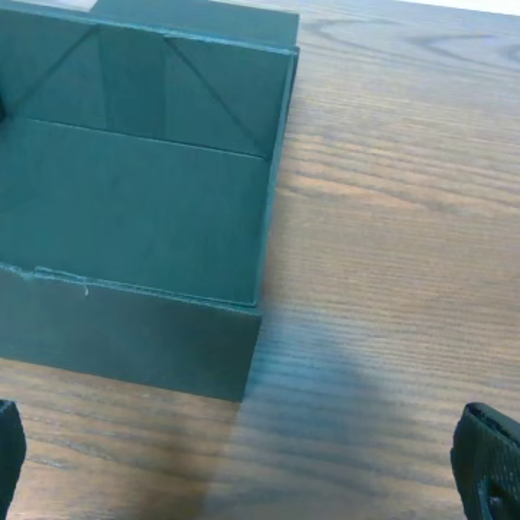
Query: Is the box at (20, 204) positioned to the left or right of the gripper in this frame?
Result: Left
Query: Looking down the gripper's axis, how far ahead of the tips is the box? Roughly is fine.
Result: 20 cm
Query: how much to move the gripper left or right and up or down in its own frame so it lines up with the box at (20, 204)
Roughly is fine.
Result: Left by 13 cm, down by 2 cm
